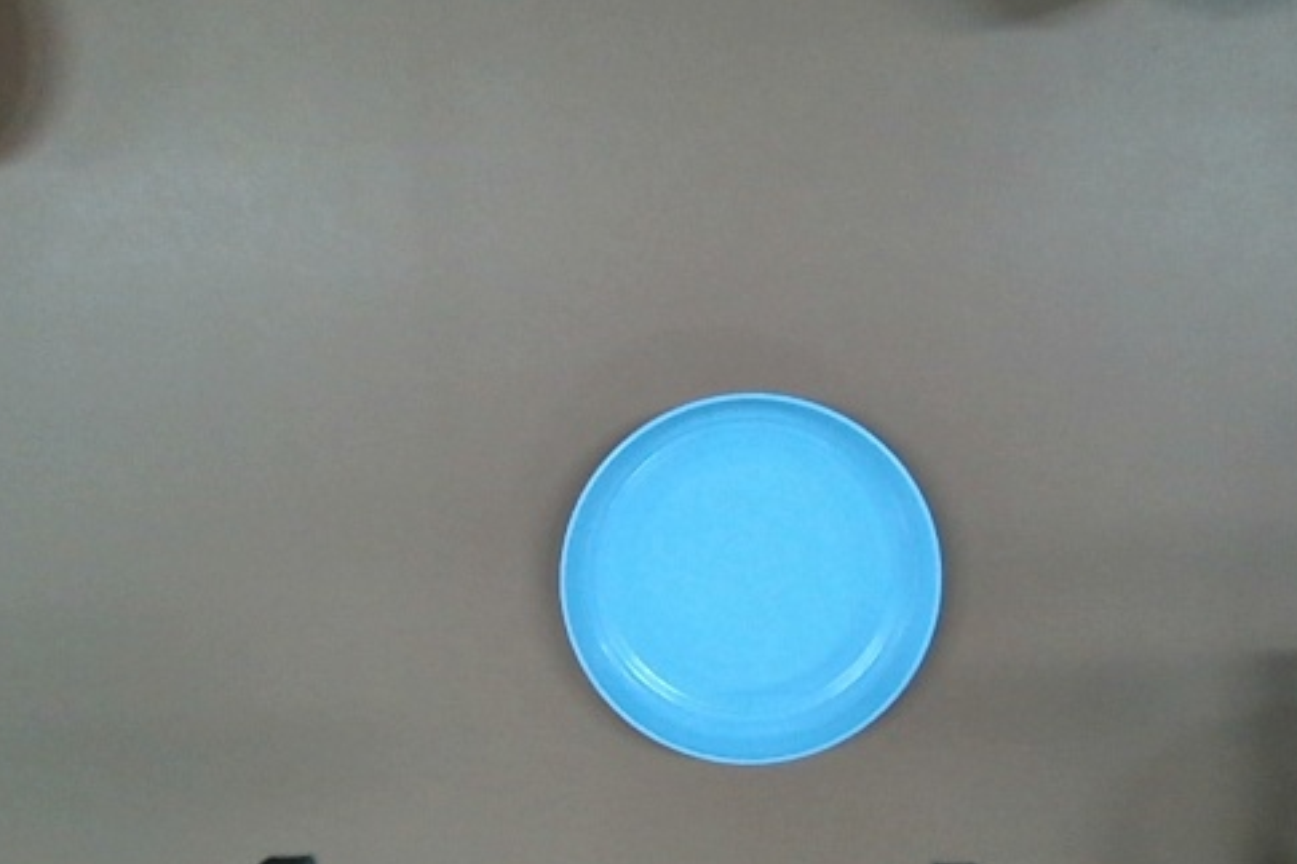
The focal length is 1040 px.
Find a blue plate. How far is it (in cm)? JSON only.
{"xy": [752, 547], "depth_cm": 55.4}
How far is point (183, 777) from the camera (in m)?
0.587
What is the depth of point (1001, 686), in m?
0.572
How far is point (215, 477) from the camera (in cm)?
55.7
